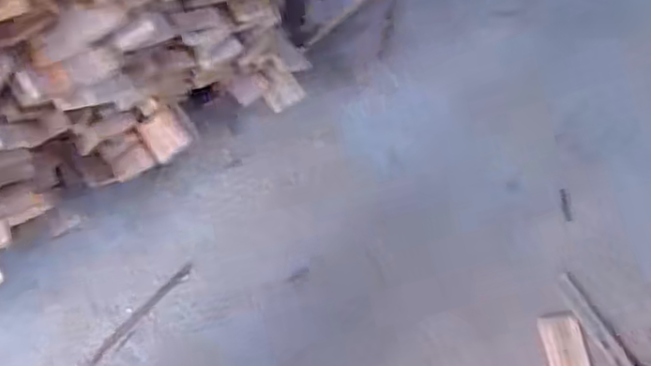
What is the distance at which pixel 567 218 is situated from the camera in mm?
1480

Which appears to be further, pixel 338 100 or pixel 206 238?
pixel 338 100

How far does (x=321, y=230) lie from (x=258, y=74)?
0.397 metres

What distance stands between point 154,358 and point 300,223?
0.437 meters

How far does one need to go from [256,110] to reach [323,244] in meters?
0.358

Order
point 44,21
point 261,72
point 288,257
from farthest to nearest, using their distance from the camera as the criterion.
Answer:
point 288,257 > point 261,72 > point 44,21

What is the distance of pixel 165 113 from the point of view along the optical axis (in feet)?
3.807

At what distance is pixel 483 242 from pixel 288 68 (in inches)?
23.10

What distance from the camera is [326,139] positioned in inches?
62.18

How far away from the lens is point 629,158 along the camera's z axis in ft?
4.961

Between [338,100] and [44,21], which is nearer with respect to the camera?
[44,21]

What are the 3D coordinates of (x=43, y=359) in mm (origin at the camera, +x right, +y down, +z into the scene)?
(-573, 360, 1298)

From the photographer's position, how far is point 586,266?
1.430 meters

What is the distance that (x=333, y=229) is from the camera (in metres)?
1.509

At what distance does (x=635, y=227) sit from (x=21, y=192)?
3.995ft

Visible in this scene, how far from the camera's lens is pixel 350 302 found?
4.725ft

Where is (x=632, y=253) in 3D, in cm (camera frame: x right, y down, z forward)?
(64.8, 15.0, 143.6)

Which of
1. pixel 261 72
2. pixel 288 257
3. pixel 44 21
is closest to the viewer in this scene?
pixel 44 21

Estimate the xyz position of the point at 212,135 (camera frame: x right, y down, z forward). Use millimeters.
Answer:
(-257, -108, 1478)

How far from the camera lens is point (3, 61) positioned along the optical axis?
2.653 ft

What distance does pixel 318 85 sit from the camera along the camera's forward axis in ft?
5.271

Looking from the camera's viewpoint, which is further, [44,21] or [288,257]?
[288,257]

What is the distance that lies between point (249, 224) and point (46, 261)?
0.439 m
